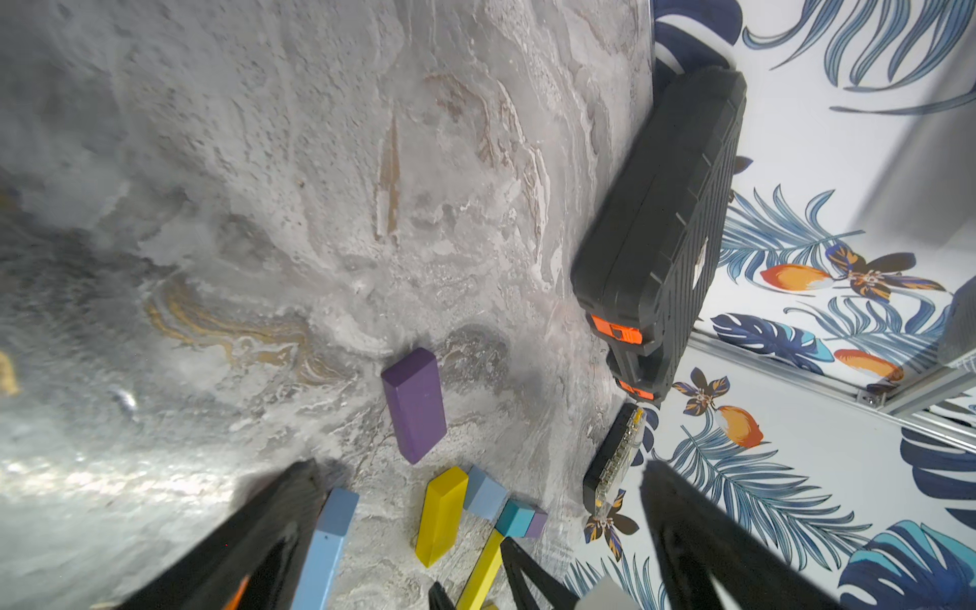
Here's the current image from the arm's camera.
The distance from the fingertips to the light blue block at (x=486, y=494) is 23 cm.
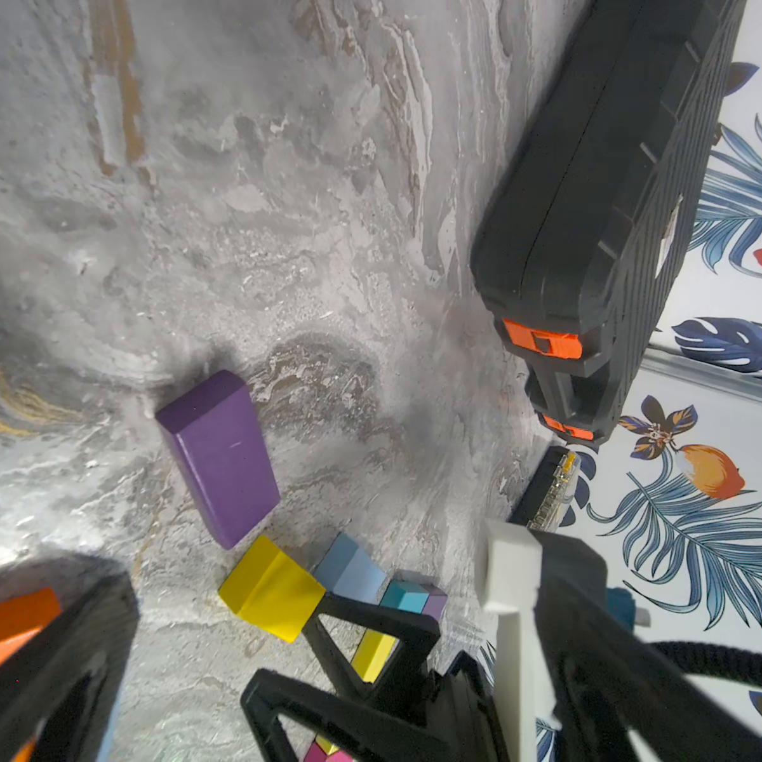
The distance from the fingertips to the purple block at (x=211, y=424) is 7 cm.
